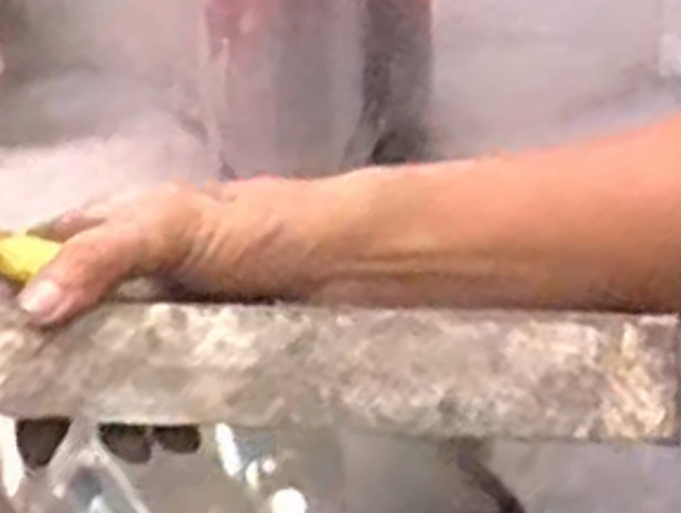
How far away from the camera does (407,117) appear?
5.178 feet

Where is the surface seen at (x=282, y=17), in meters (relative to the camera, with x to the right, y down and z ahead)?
(-0.061, -0.251, 1.425)

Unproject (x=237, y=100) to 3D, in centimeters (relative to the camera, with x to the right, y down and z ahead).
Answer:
(-11.2, -17.0, 148.0)

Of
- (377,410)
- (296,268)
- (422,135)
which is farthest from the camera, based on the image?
(422,135)

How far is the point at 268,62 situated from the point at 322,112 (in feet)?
0.30

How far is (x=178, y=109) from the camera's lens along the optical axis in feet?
5.47

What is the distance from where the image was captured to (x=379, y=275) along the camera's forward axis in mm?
493

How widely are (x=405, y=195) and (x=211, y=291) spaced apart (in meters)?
0.08

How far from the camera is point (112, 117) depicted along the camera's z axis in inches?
65.88

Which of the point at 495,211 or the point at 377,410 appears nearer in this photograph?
the point at 377,410

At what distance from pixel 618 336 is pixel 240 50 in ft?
3.42

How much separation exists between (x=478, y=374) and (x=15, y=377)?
6.25 inches

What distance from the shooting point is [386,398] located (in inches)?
17.40

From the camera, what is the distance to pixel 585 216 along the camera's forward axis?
1.592 feet

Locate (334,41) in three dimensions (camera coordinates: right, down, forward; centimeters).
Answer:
(-0.7, -23.6, 148.7)

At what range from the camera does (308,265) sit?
1.603ft

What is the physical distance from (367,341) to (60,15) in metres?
1.50

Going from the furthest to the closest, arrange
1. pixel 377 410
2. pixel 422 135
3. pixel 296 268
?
pixel 422 135 → pixel 296 268 → pixel 377 410

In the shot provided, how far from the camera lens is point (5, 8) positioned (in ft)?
5.97

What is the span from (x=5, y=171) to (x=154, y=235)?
1.25m

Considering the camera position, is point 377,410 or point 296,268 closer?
point 377,410

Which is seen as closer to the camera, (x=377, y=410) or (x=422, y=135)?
(x=377, y=410)

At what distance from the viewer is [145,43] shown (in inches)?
73.99
